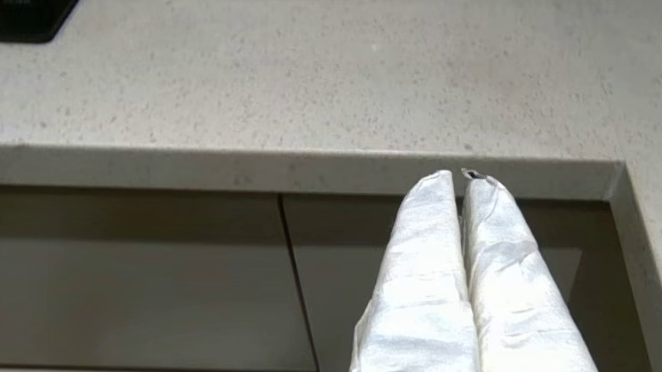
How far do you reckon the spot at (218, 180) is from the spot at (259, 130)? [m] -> 0.046
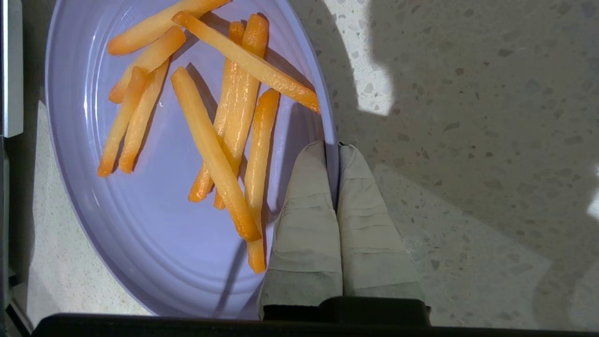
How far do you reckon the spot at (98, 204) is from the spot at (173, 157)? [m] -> 0.079
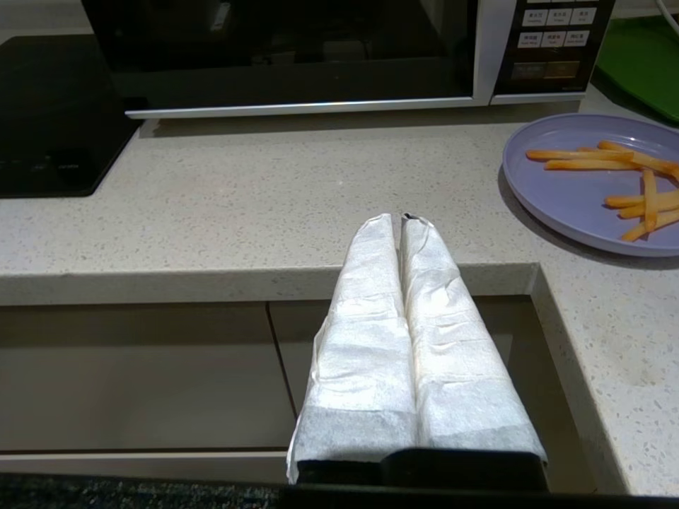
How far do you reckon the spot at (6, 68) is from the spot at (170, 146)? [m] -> 0.398
